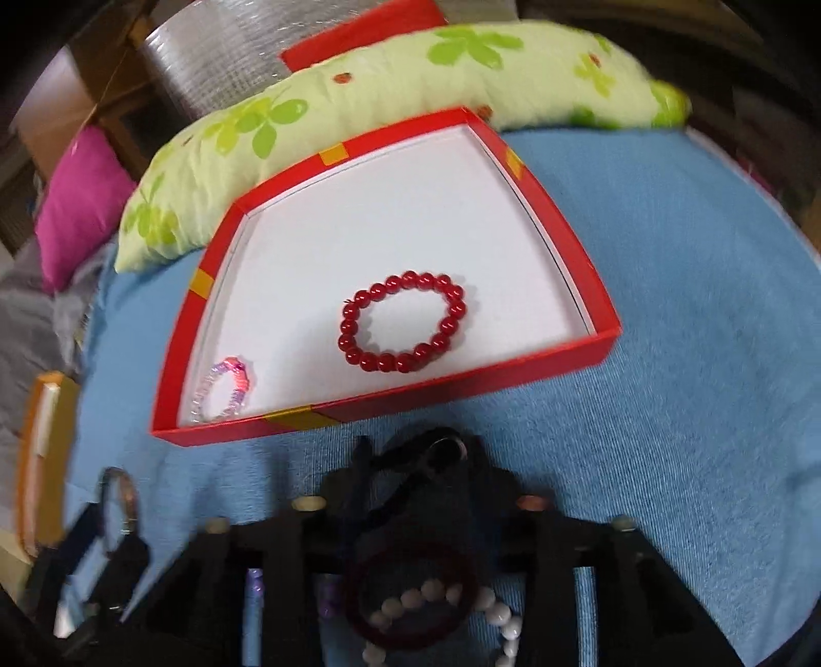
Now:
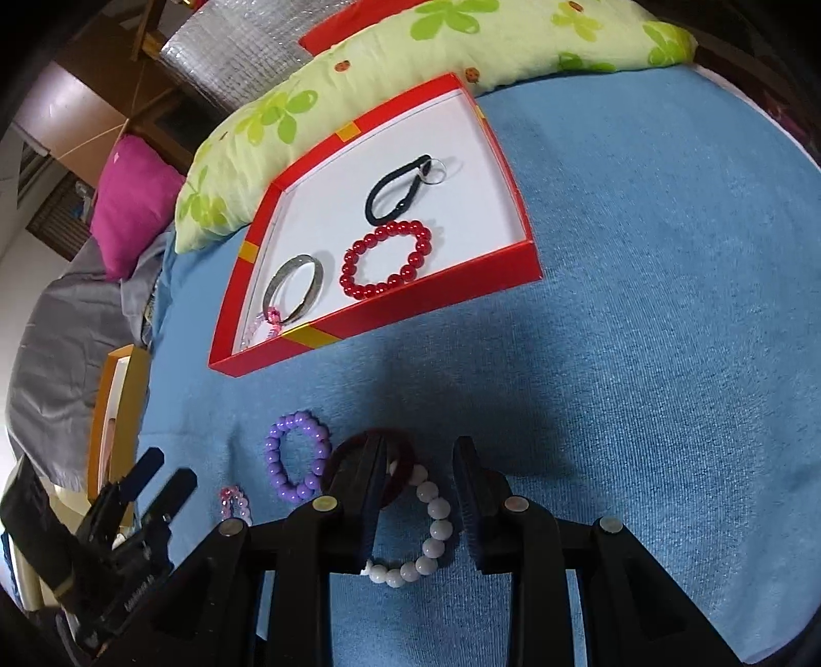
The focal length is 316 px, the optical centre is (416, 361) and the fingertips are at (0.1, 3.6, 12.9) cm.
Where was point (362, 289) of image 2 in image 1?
[373, 358]
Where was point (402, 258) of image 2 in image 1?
[428, 322]
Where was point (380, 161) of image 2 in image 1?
[375, 195]
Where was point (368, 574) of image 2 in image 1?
out of view
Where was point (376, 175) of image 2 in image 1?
[372, 211]
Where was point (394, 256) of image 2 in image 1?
[414, 317]
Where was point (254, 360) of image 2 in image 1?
[214, 433]
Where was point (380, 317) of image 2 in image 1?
[404, 400]
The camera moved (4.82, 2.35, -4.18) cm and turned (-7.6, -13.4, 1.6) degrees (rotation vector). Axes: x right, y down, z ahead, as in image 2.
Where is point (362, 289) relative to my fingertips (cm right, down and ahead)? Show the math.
Same point in image 1: (373, 358)
Lens distortion: small
Corrected for the turn = (373, 358) rotated by (7.6, 13.4, -1.6) degrees = (447, 316)
Parallax in x = 447 - 362 = 85 px
Pixels from centre = 447 - 416 = 31 px
Depth = (focal length × move right - pixels from centre × move ahead) / parallax = (316 × 4.82 - 31 × (-4.18)) / 85 = (1523.12 - (-129.58)) / 85 = 1652.7 / 85 = 19.4 cm
Right of the camera ≈ -3.4 cm
Down from the camera ≈ -4.6 cm
Offset = (right, down, depth) - fingertips = (-3.4, -4.6, 19.4) - (0.1, 3.6, 12.9) = (-3.5, -8.2, 6.5) cm
If I closed now, would that point be between the fingertips? no
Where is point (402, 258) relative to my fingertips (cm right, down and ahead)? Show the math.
Same point in image 1: (428, 322)
Lens distortion: small
Corrected for the turn = (428, 322) rotated by (7.6, 13.4, -1.6) degrees = (504, 275)
Parallax in x = 504 - 402 = 102 px
Pixels from centre = 504 - 416 = 88 px
Depth = (focal length × move right - pixels from centre × move ahead) / parallax = (316 × 4.82 - 88 × (-4.18)) / 102 = (1523.12 - (-367.84)) / 102 = 1890.96 / 102 = 18.5 cm
Right of the camera ≈ -0.8 cm
Down from the camera ≈ -6.3 cm
Offset = (right, down, depth) - fingertips = (-0.8, -6.3, 18.5) - (0.1, 3.6, 12.9) = (-0.9, -9.9, 5.6) cm
If I closed now, would that point be between the fingertips? no
